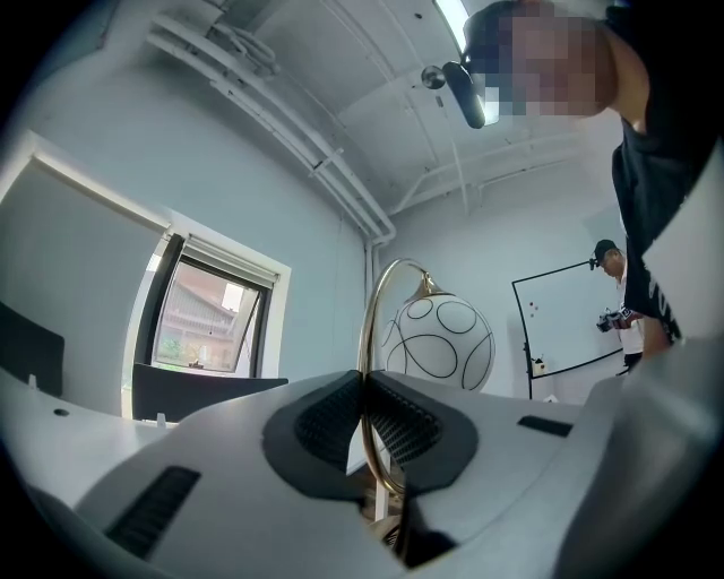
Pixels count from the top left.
front-most of the surface at (319, 261), the surface at (441, 222): the surface at (319, 261)
the surface at (278, 277) distance from viewpoint: 4.2 ft
camera range to the surface at (301, 149): 3.9 ft
sensor-to-surface at (313, 350) distance: 4.0 ft
the surface at (296, 193) distance from lens: 4.6 ft
real distance the surface at (441, 222) to the surface at (301, 149): 6.3 ft
the surface at (235, 215) camera depth: 2.9 ft
the surface at (296, 193) to the surface at (319, 261) straight line: 2.2 ft
